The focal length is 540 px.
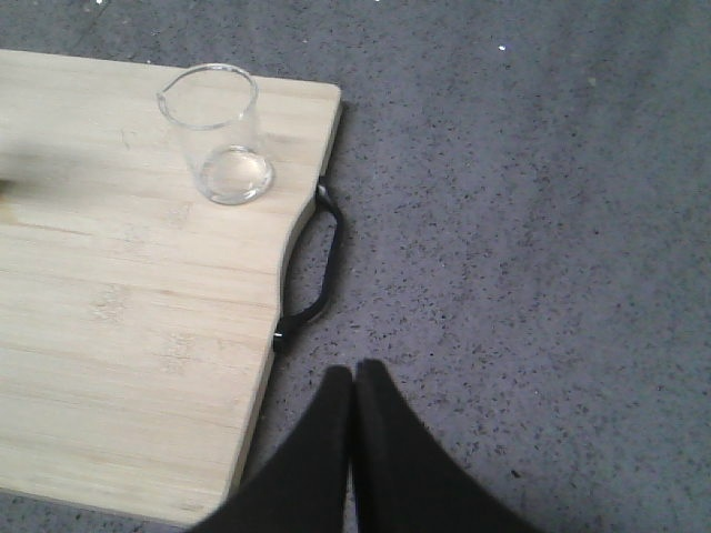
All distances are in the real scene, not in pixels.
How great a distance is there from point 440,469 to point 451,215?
26.0 centimetres

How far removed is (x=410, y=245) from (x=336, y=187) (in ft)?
0.211

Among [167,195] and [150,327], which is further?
[167,195]

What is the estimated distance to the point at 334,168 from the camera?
1.148ft

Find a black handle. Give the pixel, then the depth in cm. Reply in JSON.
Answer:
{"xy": [333, 253], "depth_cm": 29.5}

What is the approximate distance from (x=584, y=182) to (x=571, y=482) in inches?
7.28

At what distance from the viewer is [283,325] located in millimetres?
266

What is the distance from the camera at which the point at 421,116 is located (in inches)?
14.96

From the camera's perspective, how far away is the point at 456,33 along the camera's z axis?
0.438 m

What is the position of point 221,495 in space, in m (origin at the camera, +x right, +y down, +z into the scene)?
(-0.055, 0.096, 0.217)

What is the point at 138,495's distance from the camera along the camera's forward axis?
0.712 ft

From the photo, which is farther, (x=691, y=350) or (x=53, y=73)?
(x=53, y=73)

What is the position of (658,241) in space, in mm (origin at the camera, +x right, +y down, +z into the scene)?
(172, -8, 317)

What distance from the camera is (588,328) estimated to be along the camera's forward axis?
28.3 cm

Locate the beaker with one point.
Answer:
(217, 134)

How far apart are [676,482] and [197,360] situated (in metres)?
0.219

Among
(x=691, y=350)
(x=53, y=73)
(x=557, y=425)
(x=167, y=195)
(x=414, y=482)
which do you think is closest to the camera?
(x=414, y=482)

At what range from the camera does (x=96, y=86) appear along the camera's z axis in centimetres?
36.9

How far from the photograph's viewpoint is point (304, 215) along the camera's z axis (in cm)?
31.2
